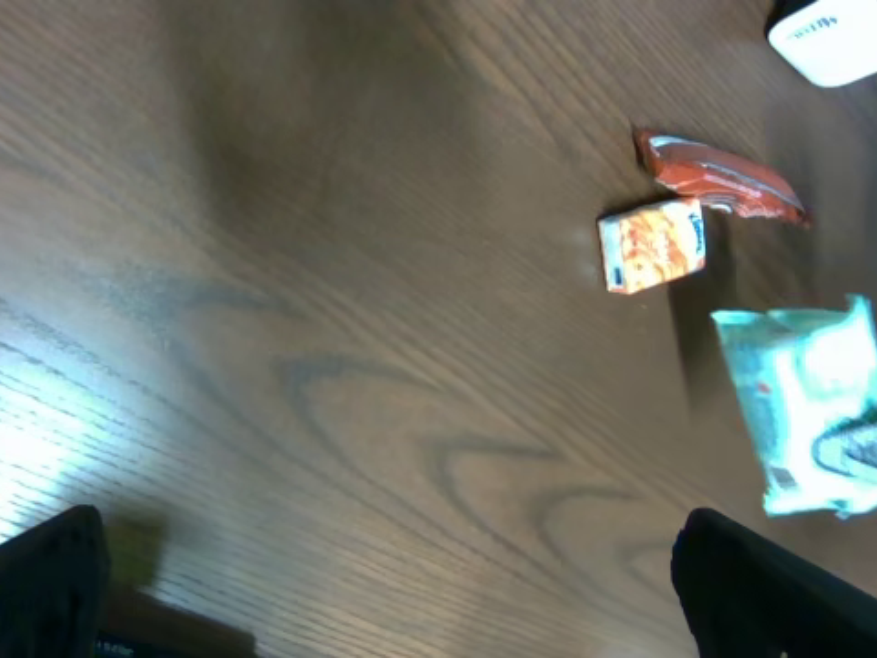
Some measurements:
1. Estimate how much forward motion is left before the fingertips draw even with the mint-green pack located at (x=806, y=364). Use centimetres.
20.8 centimeters
2. At what distance from the camera does the crinkled red packet located at (x=707, y=174) appear? Use centimetres.
41.4 centimeters
3. how far is the crinkled red packet located at (x=707, y=174) off the gripper centerline, left or right? Use centimetres.
right: 22.4 centimeters
4. State the lateral offset of the mint-green pack located at (x=806, y=364) with respect to the gripper tips. Use centimetres.
right: 22.6 centimeters
